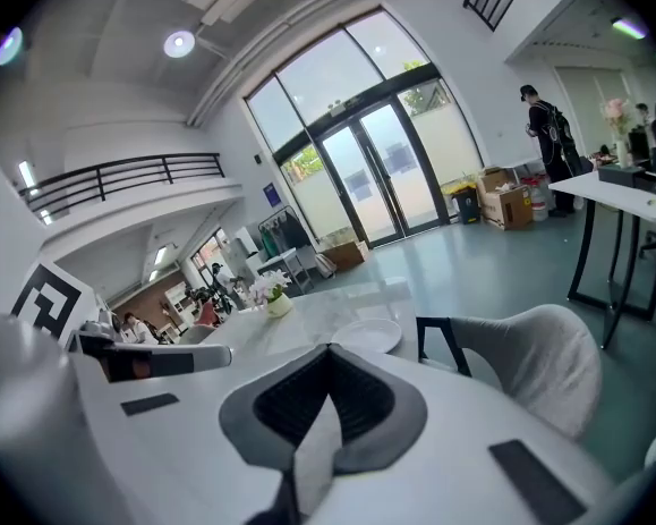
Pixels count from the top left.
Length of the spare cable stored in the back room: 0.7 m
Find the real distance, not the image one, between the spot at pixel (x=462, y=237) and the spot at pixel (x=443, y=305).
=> about 134 cm
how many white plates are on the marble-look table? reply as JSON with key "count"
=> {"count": 1}
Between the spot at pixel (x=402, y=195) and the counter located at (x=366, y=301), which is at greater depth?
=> the spot at pixel (x=402, y=195)
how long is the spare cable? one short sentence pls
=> The spare cable is 0.7 m long.
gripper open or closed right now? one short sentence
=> The gripper looks closed, with its fingertips meeting.
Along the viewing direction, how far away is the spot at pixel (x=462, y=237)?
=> about 198 cm
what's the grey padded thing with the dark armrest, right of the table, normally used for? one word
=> Sitting
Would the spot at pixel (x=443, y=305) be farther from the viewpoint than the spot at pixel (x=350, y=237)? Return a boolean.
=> false
